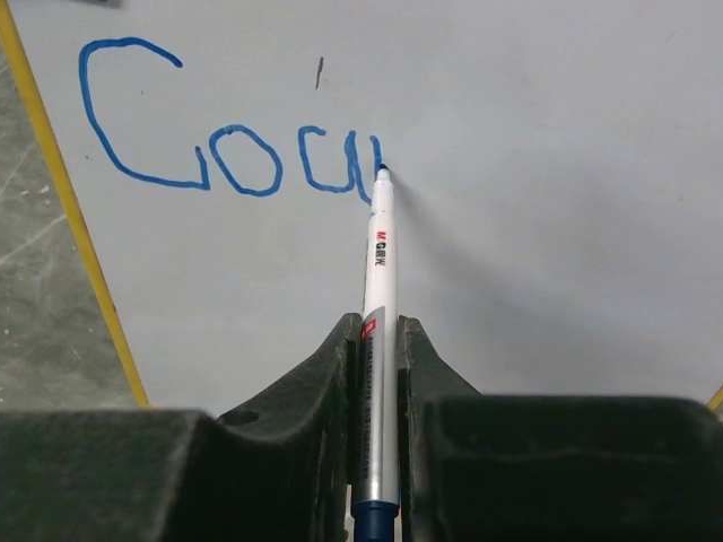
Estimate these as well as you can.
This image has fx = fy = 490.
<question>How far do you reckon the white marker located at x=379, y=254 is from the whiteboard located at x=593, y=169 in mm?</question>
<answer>103</answer>
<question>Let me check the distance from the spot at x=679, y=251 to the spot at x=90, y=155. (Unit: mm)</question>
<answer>254</answer>
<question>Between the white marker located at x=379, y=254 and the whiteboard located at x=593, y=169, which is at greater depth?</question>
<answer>whiteboard</answer>
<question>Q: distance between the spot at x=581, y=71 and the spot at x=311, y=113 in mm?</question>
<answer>99</answer>
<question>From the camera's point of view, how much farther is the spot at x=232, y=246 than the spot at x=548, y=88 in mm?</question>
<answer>51</answer>
